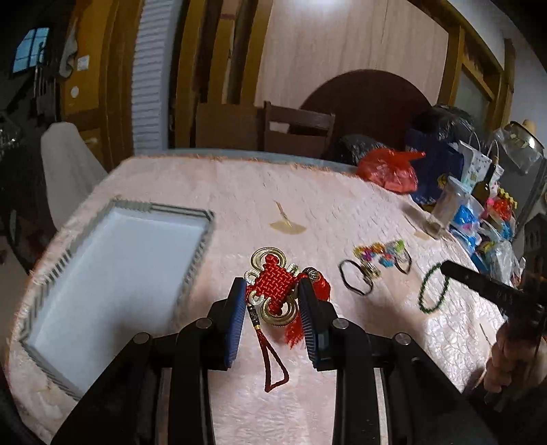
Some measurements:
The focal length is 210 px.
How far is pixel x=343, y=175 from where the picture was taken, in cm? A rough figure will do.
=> That's 67 cm.
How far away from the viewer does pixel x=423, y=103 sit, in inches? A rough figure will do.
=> About 39 in.
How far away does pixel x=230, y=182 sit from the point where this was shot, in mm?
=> Estimated at 499 mm.
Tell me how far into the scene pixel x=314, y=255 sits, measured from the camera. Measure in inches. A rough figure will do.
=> 14 in from the camera.
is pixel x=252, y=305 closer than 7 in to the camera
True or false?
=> true
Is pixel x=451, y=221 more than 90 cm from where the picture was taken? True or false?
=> false
